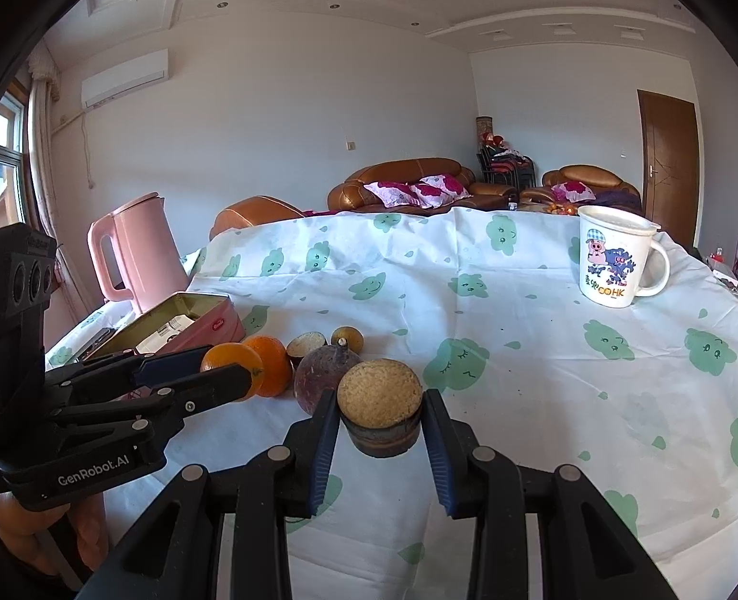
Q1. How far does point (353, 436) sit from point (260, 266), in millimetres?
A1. 445 millimetres.

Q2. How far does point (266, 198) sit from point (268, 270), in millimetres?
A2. 1213 millimetres.

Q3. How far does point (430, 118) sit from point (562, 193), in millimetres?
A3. 1901 millimetres.

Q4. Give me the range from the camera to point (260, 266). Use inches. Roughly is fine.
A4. 20 inches.

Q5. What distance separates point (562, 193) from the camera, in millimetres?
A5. 2633 millimetres.

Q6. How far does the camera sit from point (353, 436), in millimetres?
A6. 108 millimetres.

